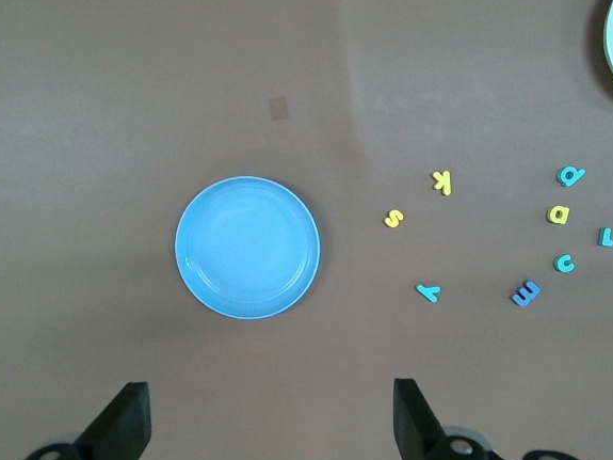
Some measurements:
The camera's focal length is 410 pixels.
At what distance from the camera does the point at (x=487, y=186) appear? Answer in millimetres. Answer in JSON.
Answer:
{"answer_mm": 582}
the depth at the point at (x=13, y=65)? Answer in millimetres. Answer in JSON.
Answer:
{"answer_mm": 548}
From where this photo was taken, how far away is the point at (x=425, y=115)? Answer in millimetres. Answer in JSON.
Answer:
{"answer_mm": 567}
